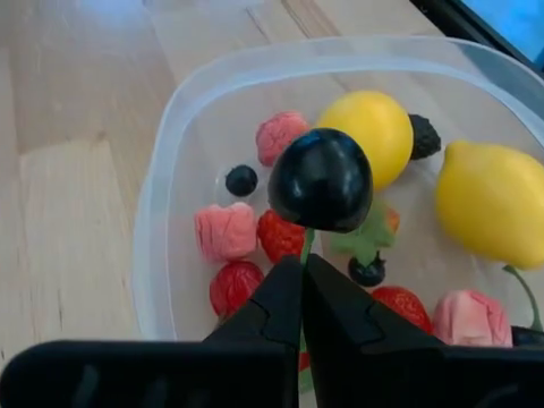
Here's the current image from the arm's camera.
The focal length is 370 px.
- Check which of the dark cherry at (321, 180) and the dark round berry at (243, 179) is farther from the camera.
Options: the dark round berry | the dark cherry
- the dark round berry
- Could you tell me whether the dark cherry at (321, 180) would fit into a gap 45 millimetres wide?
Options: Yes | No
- Yes
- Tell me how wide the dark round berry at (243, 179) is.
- 15 millimetres.
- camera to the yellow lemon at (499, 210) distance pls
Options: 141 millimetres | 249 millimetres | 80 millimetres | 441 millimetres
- 141 millimetres
